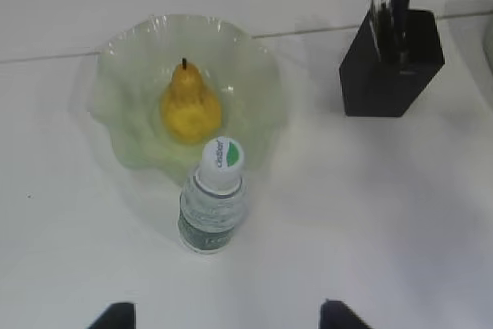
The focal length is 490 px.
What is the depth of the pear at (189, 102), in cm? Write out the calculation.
True span ≈ 6.3 cm
Endpoints: (162, 120), (209, 89)
Span in pixels = √((209 - 162)² + (120 - 89)²) = 56 px
Depth = focal length × true span / span in pixels = 490 × 6.3 / 56 = 55.1 cm
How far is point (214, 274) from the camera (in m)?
0.52
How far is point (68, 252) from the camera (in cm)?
51.8
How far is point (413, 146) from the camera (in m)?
0.61
